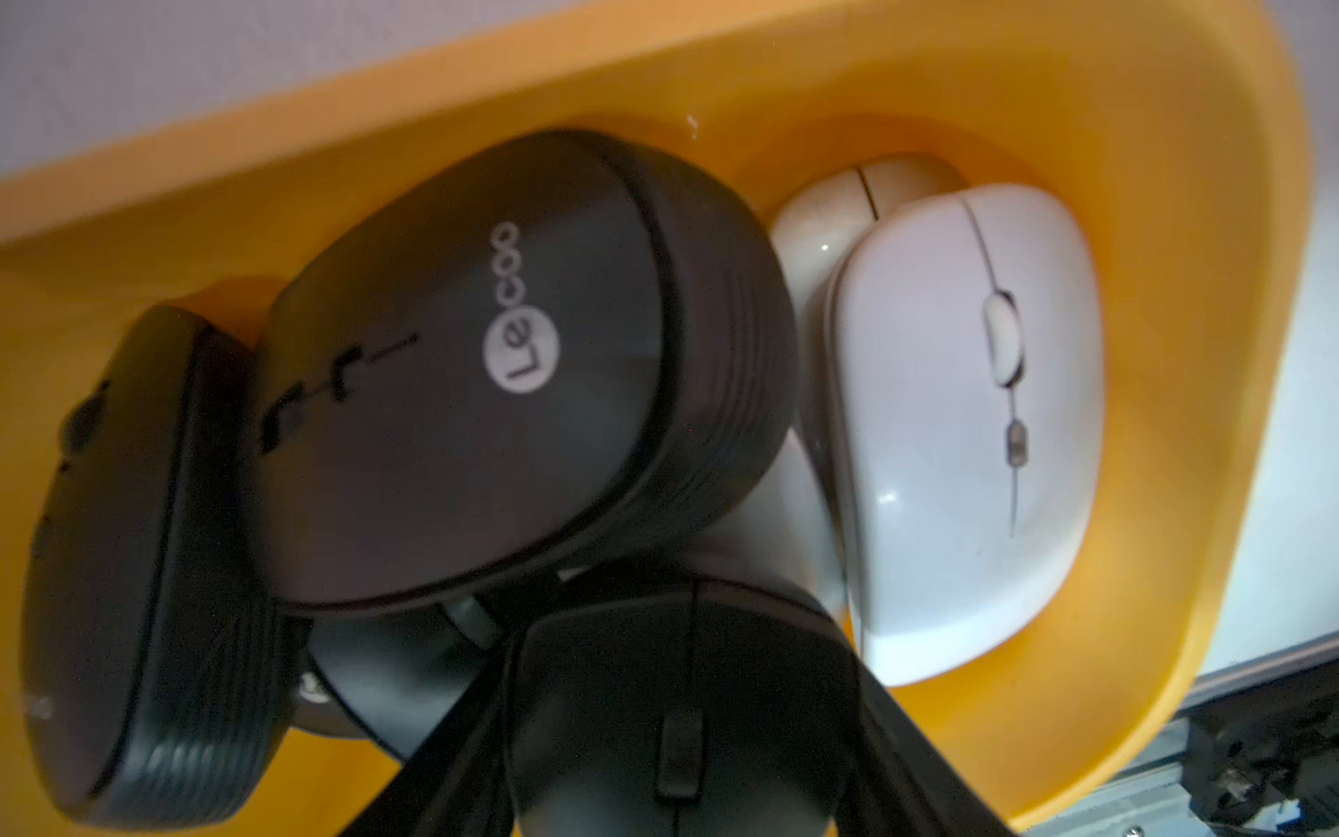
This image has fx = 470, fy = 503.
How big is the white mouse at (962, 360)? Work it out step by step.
Actual size ≈ 10.0 cm
Edge pixels: (943, 195), (997, 644)
Apparent size = √((997 − 943)² + (644 − 195)²) = 452 px
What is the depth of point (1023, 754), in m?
0.124
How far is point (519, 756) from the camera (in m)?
0.073
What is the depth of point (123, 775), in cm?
7.4
